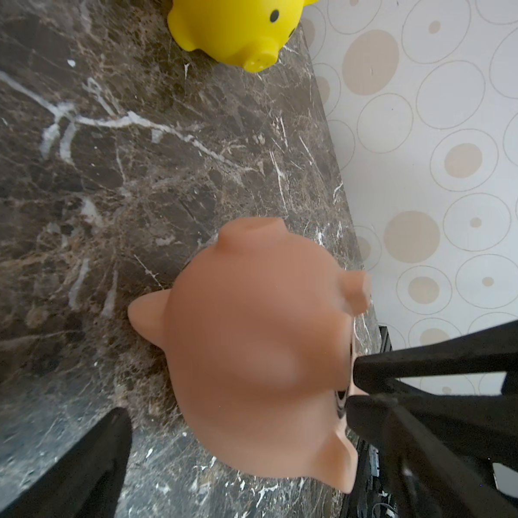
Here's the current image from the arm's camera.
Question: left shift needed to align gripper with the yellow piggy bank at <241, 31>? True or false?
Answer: True

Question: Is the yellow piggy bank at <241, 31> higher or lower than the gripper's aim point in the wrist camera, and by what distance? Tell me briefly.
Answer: A correction of 5.2 inches up.

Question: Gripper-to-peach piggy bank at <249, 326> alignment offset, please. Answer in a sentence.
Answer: Translate 0.1 inches to the left and 0.7 inches up.

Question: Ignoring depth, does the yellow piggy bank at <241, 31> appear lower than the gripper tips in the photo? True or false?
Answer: False.

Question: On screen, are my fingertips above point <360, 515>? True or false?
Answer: True.

